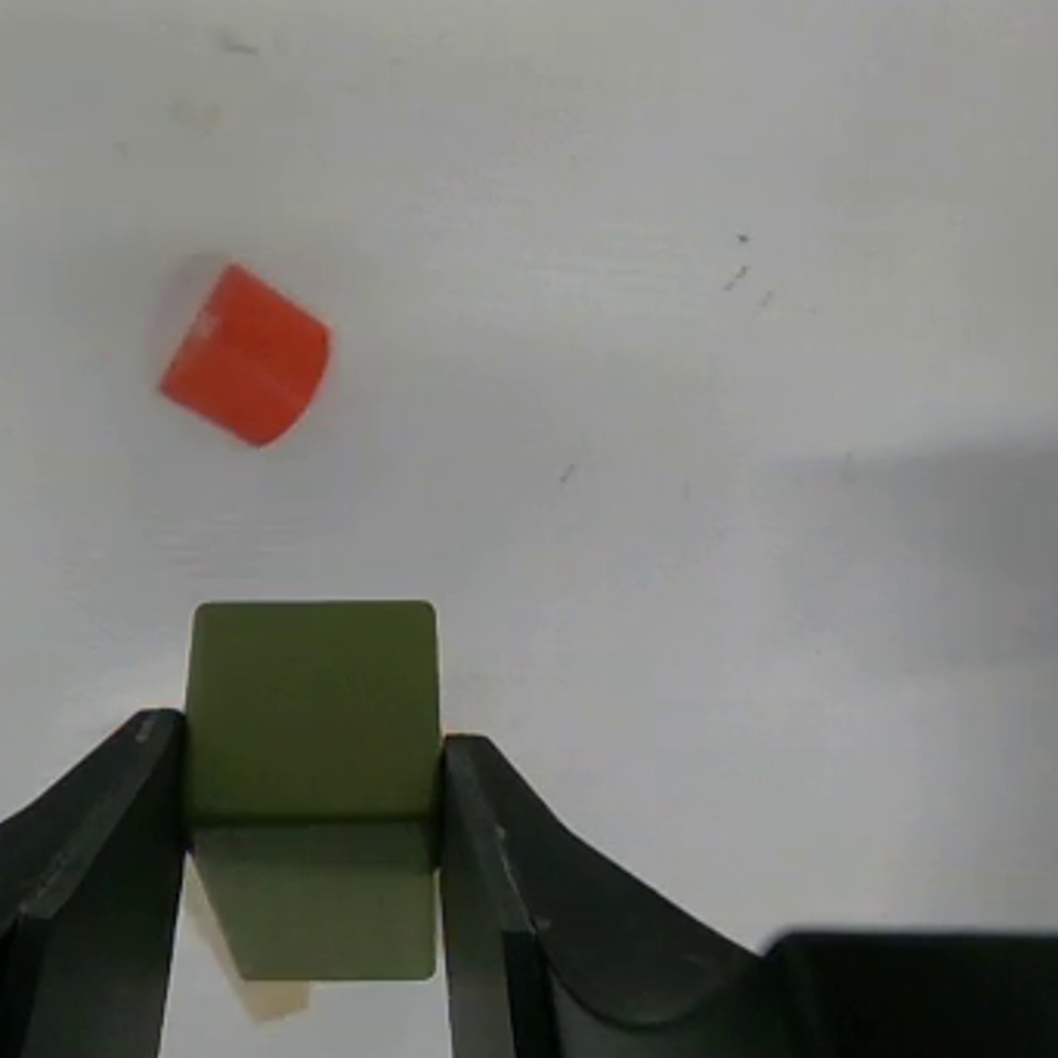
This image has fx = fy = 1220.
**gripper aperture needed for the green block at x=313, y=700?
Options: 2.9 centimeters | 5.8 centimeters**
2.9 centimeters

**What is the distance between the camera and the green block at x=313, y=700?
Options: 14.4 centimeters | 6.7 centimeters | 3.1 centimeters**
14.4 centimeters

